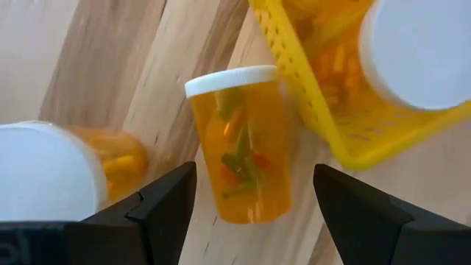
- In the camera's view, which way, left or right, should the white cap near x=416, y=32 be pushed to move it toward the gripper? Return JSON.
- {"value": "left"}
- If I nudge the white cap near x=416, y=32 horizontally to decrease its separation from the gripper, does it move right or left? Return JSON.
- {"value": "left"}
